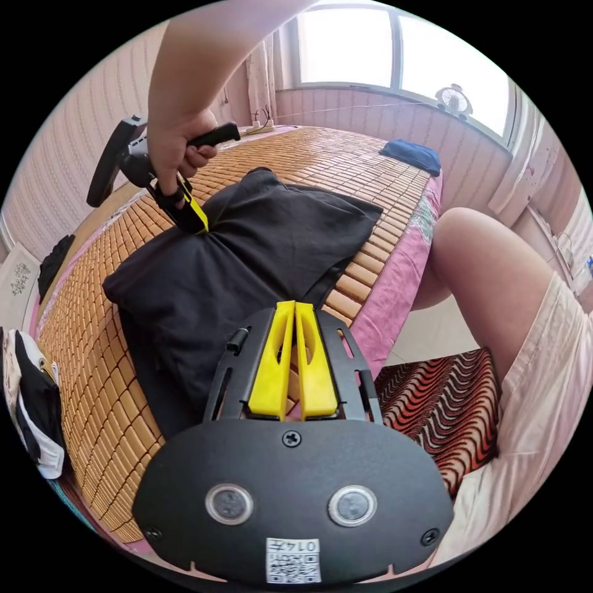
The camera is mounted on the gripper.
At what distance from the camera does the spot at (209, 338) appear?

Approximately 14.0 cm

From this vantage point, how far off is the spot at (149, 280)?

Approximately 15.1 cm

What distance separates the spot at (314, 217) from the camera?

Approximately 22.0 cm

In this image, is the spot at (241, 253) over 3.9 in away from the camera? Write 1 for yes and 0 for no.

1

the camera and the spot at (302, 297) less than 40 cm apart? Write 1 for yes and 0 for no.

1

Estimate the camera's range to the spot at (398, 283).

Approximately 20.1 cm

